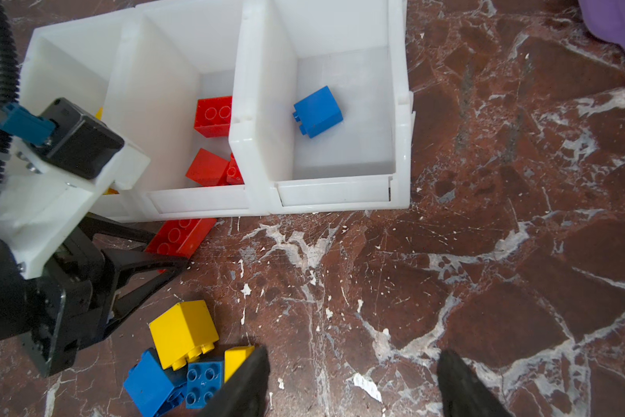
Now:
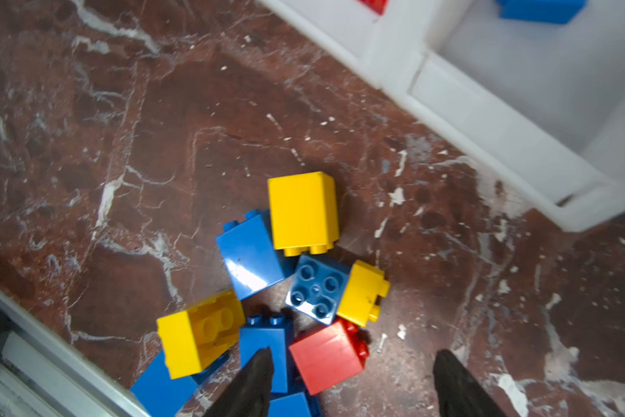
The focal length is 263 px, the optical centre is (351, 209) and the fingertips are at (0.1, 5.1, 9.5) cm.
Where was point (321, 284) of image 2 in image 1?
[204, 377]
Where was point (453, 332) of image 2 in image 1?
[312, 363]
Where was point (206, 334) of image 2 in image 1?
out of view
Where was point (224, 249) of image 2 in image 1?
[129, 390]
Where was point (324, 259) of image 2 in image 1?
[203, 359]
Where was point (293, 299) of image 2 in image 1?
[189, 400]
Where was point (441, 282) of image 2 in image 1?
[291, 332]
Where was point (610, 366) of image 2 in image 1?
[410, 328]
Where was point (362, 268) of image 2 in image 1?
[230, 351]
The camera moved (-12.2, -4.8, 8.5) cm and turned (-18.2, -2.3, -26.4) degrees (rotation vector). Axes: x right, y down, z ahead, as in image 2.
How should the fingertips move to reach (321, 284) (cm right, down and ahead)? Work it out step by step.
Match in image 1: (204, 377)
Lens distortion: small
With the camera's turn undone = (204, 377) rotated by (18.2, 2.3, 26.4) degrees = (196, 209)
Parallax in x = 196 - 321 = -125 px
Pixels from centre = 196 - 351 = -155 px
Depth = (focal length · move right - pixels from centre · move ahead) / parallax = (263 · (-12.2) - (-155) · 8.5) / (-125) = (-3208.6 - (-1317.5)) / (-125) = -1891.1 / (-125) = 15.1 cm
Right of the camera ≈ -1.7 cm
Down from the camera ≈ 4.0 cm
Offset = (right, down, depth) - fingertips = (-1.7, 4.0, 15.1) - (0.1, 5.1, 9.5) = (-1.8, -1.1, 5.6) cm
Between the fingers? no
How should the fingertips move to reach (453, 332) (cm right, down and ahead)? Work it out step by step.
Match in image 1: (312, 363)
Lens distortion: small
With the camera's turn undone = (312, 363) rotated by (18.2, 2.3, 26.4) degrees = (287, 241)
Parallax in x = 287 - 453 = -166 px
Pixels from centre = 287 - 351 = -64 px
Depth = (focal length · move right - pixels from centre · move ahead) / parallax = (263 · (-12.2) - (-64) · 8.5) / (-166) = (-3208.6 - (-544)) / (-166) = -2664.6 / (-166) = 16.1 cm
Right of the camera ≈ 6.3 cm
Down from the camera ≈ 7.0 cm
Offset = (right, down, depth) - fingertips = (6.3, 7.0, 16.1) - (0.1, 5.1, 9.5) = (6.2, 1.9, 6.6) cm
Between the fingers? no
